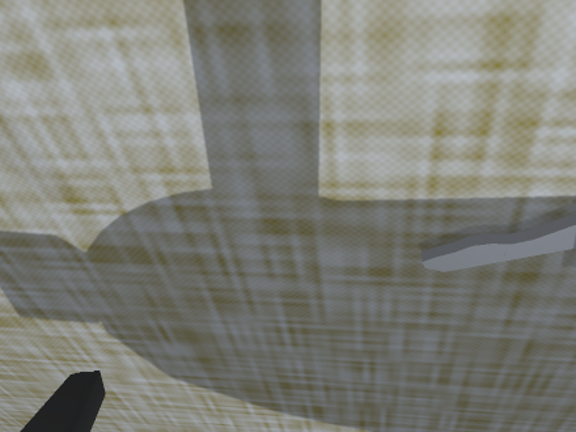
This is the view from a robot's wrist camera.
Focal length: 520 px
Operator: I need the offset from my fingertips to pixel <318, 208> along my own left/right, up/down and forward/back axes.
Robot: 0.6 centimetres left, then 2.7 centimetres up, then 1.7 centimetres forward
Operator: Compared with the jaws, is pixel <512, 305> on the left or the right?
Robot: right
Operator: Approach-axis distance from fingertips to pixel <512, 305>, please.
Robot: about 2.1 centimetres
